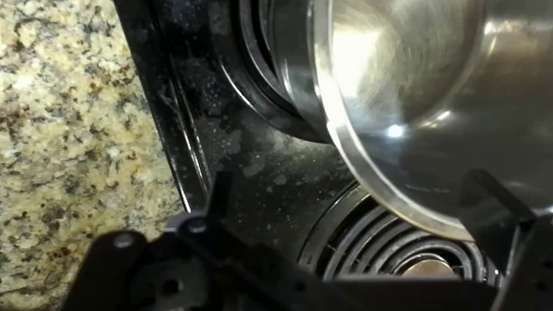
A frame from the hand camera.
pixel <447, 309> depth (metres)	0.089
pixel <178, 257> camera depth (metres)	0.111
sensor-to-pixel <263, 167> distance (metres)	0.299
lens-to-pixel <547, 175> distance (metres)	0.220
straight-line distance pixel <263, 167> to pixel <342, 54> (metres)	0.096
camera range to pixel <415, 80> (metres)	0.299
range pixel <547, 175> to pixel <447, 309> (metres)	0.171
